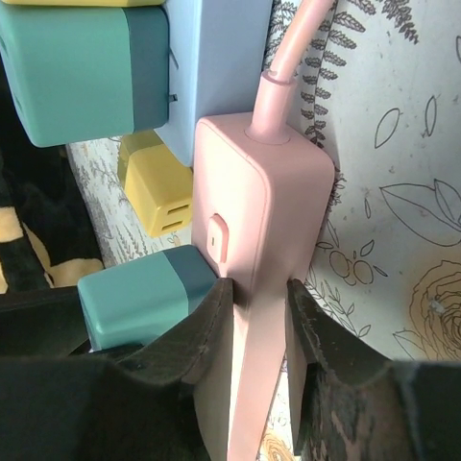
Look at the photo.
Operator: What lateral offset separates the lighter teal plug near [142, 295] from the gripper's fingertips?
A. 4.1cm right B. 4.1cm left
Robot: B
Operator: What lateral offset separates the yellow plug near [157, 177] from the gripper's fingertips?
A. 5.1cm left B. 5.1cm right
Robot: A
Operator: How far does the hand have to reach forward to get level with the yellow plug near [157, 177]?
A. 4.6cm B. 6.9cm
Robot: B
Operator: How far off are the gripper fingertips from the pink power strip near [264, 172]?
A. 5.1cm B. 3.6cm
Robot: A
